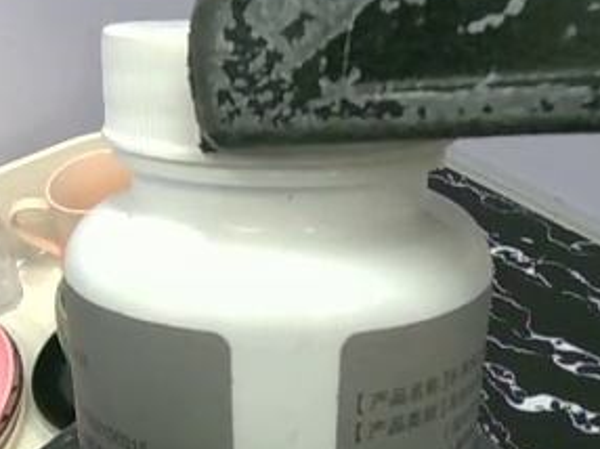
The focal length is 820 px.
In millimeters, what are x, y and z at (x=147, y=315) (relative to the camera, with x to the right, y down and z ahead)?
(-15, 9, 78)

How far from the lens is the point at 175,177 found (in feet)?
0.255

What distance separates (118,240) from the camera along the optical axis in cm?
8.3

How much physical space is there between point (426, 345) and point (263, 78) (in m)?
0.031

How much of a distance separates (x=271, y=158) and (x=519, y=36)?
2.4 cm

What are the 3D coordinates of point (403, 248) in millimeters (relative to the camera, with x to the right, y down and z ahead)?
(10, 2, 81)

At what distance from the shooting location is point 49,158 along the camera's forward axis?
2.344 ft

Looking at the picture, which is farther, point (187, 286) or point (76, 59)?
point (76, 59)

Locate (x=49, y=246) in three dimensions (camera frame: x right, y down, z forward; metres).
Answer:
(-0.218, 0.020, 0.710)

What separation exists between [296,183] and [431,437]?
3.1 centimetres

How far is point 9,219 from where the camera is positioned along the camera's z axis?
2.278 feet

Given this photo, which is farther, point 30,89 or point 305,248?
point 30,89

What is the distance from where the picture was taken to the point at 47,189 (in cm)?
68.4

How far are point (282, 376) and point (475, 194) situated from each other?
2.383ft

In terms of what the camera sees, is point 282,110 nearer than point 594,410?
Yes

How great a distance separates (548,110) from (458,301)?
28 millimetres

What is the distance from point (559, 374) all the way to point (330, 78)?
591mm

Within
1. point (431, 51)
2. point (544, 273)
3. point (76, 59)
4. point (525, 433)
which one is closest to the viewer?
point (431, 51)

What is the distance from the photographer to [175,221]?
81 millimetres

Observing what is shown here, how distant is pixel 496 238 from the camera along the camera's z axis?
0.732m

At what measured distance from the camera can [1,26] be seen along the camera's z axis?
2.255 feet

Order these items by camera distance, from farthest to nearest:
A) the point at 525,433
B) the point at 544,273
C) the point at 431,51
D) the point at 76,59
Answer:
1. the point at 76,59
2. the point at 544,273
3. the point at 525,433
4. the point at 431,51

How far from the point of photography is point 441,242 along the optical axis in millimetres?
85
